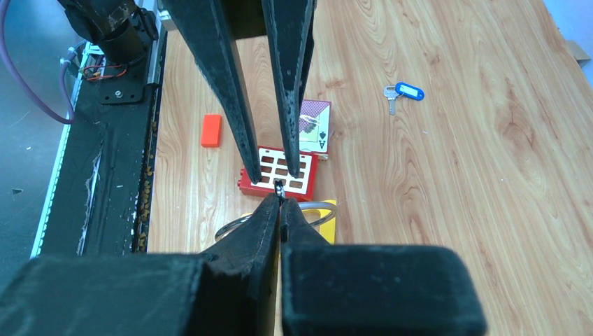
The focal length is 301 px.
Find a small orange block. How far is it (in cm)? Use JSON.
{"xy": [211, 131], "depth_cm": 44.7}
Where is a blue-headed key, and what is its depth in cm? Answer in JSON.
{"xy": [401, 92], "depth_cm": 47.9}
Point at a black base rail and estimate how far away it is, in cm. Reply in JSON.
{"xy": [105, 175], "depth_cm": 43.1}
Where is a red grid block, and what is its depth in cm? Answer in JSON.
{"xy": [280, 171], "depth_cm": 39.8}
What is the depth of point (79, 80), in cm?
49.5
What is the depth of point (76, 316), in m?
0.030
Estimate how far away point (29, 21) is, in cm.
54.5
